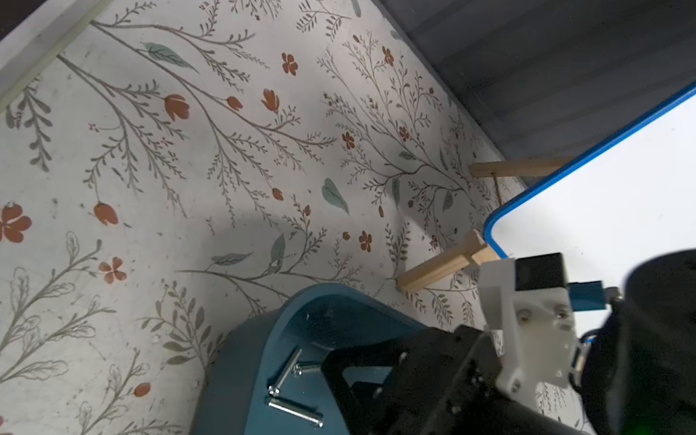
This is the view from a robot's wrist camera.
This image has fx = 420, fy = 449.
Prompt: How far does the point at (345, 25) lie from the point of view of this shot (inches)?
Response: About 15.0in.

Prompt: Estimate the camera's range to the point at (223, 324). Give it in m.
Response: 0.228m, roughly.

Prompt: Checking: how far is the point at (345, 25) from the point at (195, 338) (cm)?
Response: Close to 28.6cm.

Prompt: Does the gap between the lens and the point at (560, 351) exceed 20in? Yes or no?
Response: no

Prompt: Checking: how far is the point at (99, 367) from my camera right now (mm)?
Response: I'd estimate 178mm.

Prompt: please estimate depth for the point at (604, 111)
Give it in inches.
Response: Its depth is about 21.9in.

